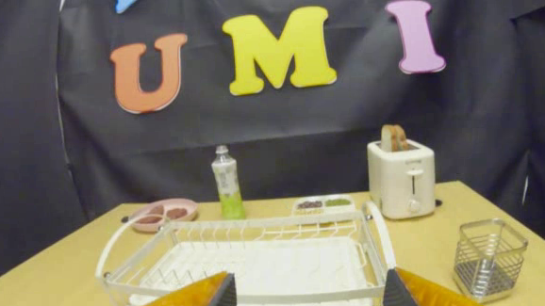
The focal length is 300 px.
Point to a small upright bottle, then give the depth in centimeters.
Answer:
[227,184], 75.9 centimeters

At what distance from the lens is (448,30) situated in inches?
32.80

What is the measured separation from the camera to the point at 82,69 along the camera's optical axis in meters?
0.99

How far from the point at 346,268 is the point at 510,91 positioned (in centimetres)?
91.9

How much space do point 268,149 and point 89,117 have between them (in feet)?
2.34

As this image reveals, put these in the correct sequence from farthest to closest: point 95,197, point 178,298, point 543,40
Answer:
point 95,197, point 543,40, point 178,298

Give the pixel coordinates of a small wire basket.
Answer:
(489, 259)

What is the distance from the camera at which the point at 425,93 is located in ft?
2.92

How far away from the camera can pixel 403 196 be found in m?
0.62

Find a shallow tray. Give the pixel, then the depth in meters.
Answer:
(324,202), 0.818 meters

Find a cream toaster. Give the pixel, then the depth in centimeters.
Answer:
(402, 177), 61.2 centimeters

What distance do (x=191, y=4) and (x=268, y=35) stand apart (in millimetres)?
324

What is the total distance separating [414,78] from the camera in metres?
0.89

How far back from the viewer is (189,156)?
100.7 centimetres

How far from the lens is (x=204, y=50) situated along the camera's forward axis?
95.9 centimetres

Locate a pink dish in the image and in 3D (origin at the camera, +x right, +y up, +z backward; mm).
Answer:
[164, 214], at (-316, -199, -825)

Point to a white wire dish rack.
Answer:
(249,264)

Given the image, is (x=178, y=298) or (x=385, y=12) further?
(x=385, y=12)

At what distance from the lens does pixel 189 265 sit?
1.624 feet

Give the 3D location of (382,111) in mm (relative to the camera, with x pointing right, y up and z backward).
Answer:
(345, 153, -913)

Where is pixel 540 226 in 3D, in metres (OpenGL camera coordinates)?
(0.898, -0.290, -0.697)

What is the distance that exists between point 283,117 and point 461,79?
2.068 ft

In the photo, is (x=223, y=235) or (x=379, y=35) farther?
(x=379, y=35)
